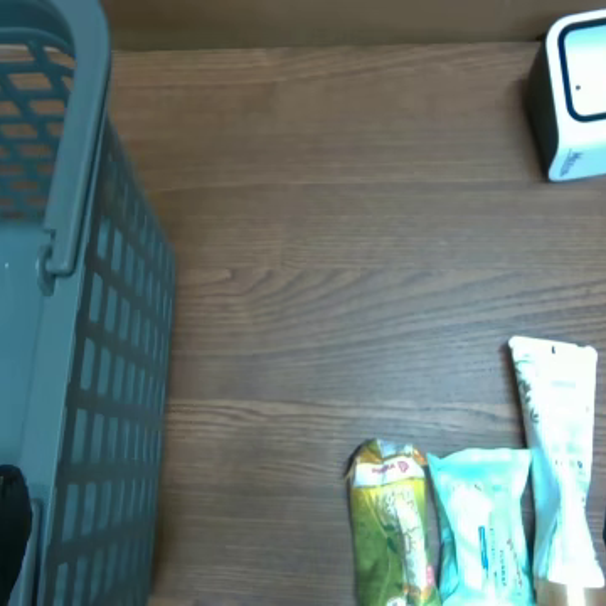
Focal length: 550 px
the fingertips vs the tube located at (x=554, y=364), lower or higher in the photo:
Lower
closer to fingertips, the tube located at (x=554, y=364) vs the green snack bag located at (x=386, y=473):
The green snack bag
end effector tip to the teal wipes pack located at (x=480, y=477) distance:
37.3 cm
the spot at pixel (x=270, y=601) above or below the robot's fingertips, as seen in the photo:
Below
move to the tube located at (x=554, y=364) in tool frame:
Right 20.4 cm; down 17.2 cm; forward 31.5 cm
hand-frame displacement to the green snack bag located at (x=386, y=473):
Right 5.9 cm; down 22.9 cm; forward 24.9 cm
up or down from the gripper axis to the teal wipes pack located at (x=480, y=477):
Down
